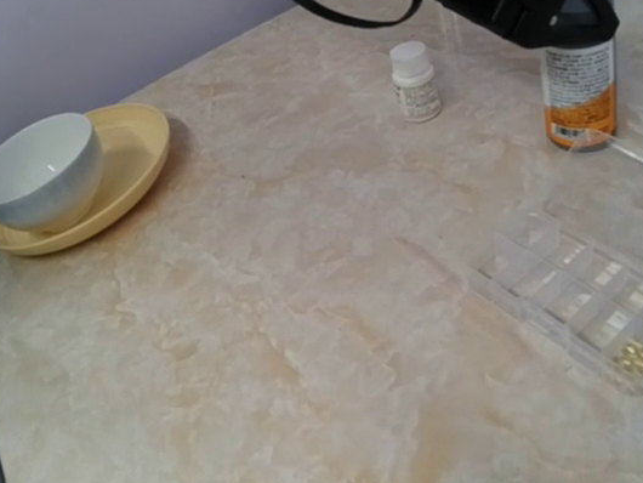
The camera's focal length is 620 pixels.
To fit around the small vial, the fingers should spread 3.2 centimetres.
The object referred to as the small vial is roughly 6.3 centimetres long.
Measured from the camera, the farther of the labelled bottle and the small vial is the small vial.
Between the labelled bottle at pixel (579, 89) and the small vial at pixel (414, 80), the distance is 13.2 centimetres.
